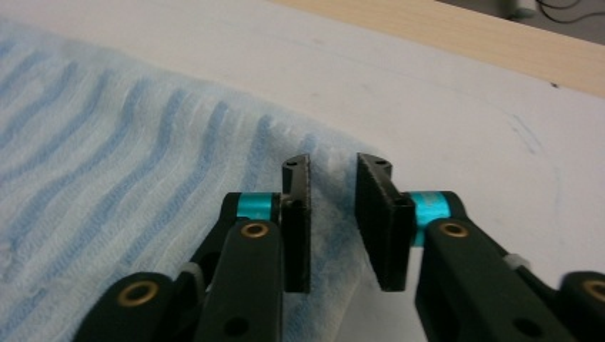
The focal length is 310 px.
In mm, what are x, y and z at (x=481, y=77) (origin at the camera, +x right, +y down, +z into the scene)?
(86, -45, 148)

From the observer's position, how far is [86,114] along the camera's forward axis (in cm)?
12.7

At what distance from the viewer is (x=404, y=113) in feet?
0.44

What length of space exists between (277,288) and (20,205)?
4.27 inches

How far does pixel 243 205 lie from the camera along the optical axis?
79mm

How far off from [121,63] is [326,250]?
12.5cm

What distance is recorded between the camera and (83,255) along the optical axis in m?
0.10

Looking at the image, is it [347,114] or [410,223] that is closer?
[410,223]

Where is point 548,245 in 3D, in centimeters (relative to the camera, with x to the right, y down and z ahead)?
(8.7, 2.7, 10.9)

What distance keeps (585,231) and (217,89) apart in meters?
0.15

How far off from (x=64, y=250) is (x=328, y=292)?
8.7 cm

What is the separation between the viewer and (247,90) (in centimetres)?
13.7

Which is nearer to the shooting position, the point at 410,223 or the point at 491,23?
the point at 410,223

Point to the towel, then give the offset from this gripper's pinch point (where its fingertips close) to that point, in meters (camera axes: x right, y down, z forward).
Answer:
(107, 164), offset (-0.082, -0.009, 0.004)

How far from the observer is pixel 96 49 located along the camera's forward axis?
145 millimetres

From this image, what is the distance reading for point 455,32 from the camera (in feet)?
0.55

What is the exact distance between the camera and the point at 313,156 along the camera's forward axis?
0.10 m

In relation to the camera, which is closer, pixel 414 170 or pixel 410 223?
pixel 410 223
